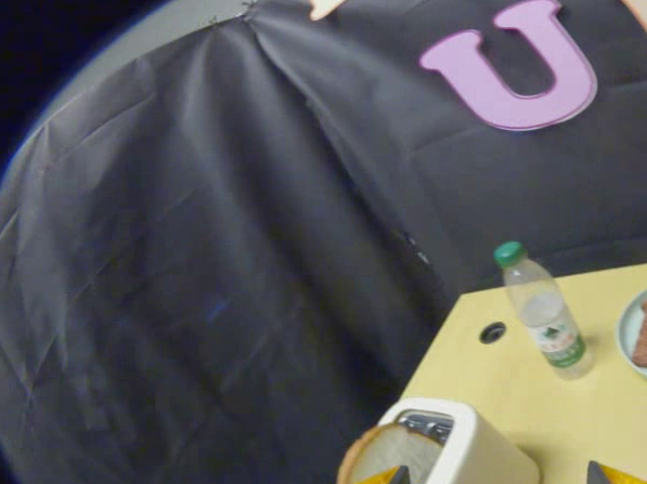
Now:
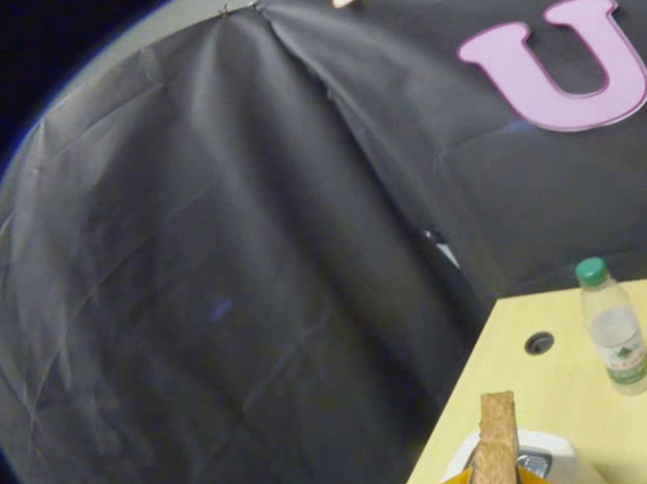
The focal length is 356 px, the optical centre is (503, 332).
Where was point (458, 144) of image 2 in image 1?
[423, 147]
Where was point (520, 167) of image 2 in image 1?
[479, 166]
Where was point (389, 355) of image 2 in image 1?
[358, 347]
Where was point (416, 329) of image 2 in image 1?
[384, 322]
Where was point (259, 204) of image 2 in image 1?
[240, 204]
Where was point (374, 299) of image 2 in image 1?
[344, 293]
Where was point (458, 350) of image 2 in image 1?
[422, 341]
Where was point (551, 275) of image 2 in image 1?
hidden
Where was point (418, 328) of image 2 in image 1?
[386, 321]
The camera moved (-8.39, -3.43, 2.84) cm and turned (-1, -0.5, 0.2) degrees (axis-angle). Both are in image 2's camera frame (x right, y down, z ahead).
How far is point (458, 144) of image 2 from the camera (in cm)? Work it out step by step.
Same point in image 1: (423, 147)
Lens distortion: too large to triangulate
Estimated depth: about 66.1 cm
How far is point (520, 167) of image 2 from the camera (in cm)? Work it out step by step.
Same point in image 1: (479, 166)
Lens distortion: too large to triangulate
Estimated depth: about 66.9 cm
